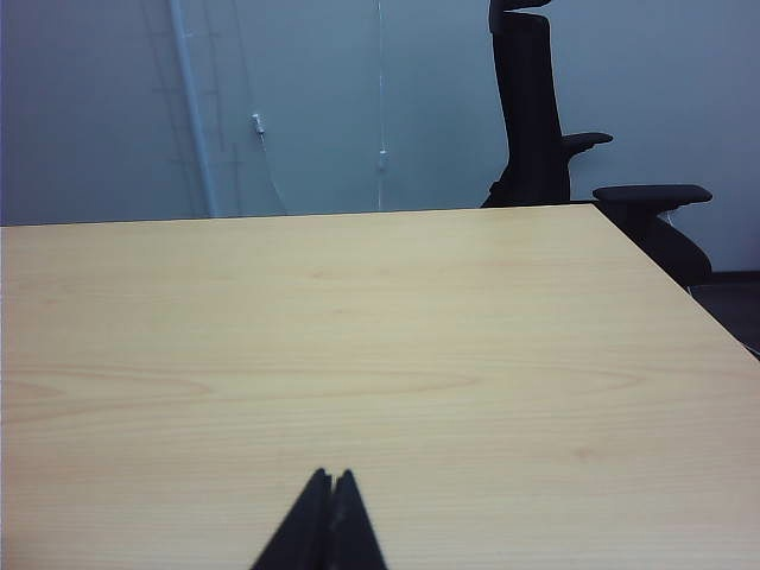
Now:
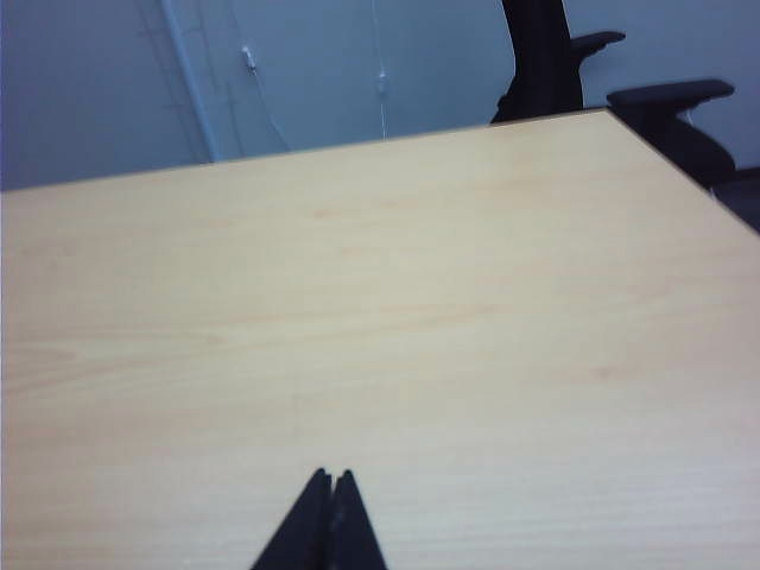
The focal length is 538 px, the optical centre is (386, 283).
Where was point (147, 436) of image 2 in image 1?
[133, 479]
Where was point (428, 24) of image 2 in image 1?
[430, 110]
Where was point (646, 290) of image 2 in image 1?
[626, 376]
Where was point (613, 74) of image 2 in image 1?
[599, 172]
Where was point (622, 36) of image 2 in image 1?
[610, 138]
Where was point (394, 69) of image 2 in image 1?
[395, 147]
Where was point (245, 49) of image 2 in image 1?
[255, 115]
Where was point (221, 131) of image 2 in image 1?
[222, 188]
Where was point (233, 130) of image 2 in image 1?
[234, 188]
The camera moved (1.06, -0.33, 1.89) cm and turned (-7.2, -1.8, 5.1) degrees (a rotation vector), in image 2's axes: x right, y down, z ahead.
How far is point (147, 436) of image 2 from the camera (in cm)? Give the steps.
Same point in image 1: (133, 479)
Lens distortion: small
Without the rotation = (133, 479) rotated by (7.2, 1.8, -5.1) degrees = (177, 423)
Parallax in x = 177 - 147 = 30 px
Pixels from centre = 177 - 386 = -209 px
Depth = (focal length × move right - pixels from centre × move ahead) / parallax = (538 × 1.06 - (-209) × 1.89) / 30 = (570.28 - (-395.01)) / 30 = 965.29 / 30 = 32.2 cm
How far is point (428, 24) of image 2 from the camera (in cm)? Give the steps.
Same point in image 1: (430, 110)
Lens distortion: small
Without the rotation = (430, 110) rotated by (7.2, 1.8, -5.1) degrees = (430, 27)
Parallax in y = 27 - 24 = 3 px, too small to triangulate
Estimated depth ≈ 188.2 cm
